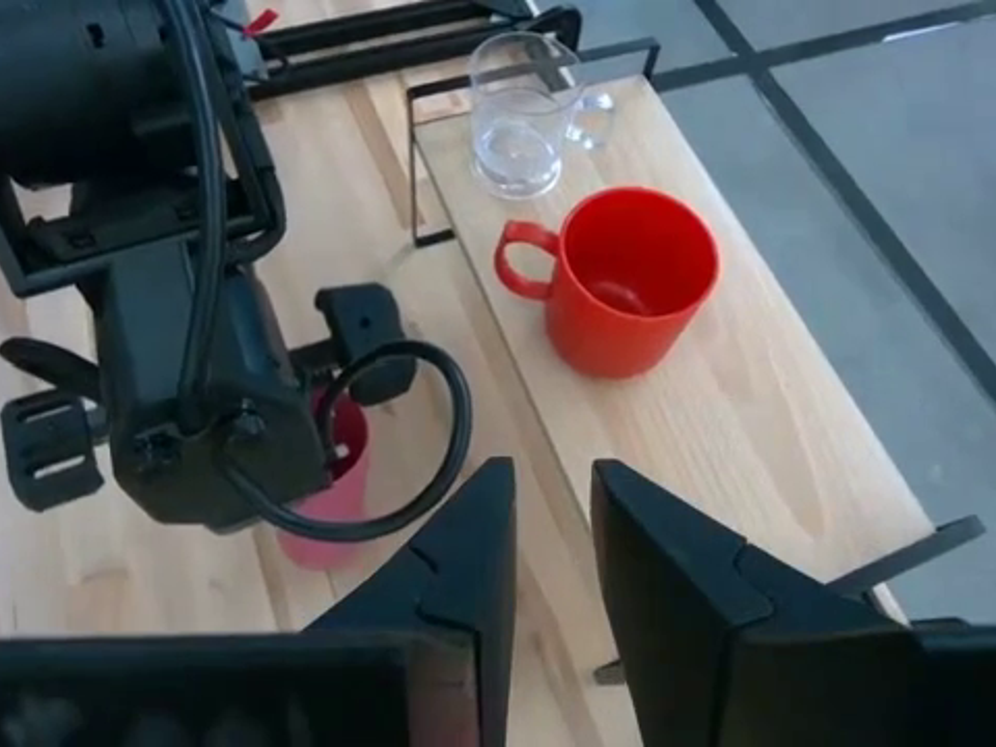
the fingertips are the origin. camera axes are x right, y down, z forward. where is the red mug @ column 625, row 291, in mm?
(67, -71, 331)
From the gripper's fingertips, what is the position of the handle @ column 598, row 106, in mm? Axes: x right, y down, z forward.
(50, -190, 328)
